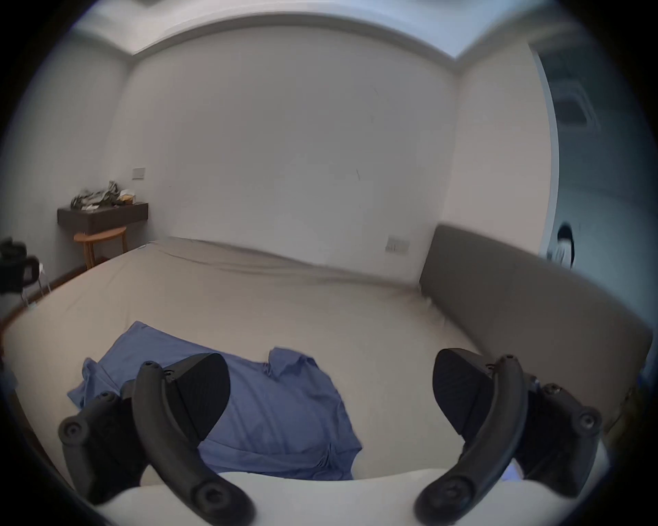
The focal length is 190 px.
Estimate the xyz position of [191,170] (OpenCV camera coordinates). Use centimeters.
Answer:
(-98.8, -67.3, 107.1)

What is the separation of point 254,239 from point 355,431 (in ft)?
4.04

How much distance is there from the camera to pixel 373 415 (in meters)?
0.39

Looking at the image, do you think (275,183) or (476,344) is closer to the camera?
(476,344)

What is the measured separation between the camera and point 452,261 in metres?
1.04

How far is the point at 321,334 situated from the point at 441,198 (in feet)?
4.20

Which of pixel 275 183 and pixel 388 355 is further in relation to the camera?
pixel 275 183

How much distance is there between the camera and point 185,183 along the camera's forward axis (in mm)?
1099

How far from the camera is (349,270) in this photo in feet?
4.57

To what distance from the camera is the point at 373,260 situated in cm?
137.8

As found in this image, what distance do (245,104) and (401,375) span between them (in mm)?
1698

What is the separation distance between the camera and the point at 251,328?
601mm

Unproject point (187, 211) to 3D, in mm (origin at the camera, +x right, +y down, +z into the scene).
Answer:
(-1038, -388, 1167)

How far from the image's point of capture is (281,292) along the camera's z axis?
0.88 meters

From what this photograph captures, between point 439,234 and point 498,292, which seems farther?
point 439,234

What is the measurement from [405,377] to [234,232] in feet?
4.24

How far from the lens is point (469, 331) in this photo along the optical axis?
78.6 cm

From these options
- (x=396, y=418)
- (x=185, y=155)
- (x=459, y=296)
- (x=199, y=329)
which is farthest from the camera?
(x=185, y=155)

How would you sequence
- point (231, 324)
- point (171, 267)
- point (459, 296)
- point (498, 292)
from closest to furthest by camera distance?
point (231, 324) → point (498, 292) → point (171, 267) → point (459, 296)

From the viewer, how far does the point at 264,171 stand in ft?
3.71

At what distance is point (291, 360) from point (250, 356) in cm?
12.4

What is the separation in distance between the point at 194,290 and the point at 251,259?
0.48 m

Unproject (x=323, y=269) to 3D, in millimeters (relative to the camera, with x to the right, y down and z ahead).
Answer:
(-37, 37, 1290)
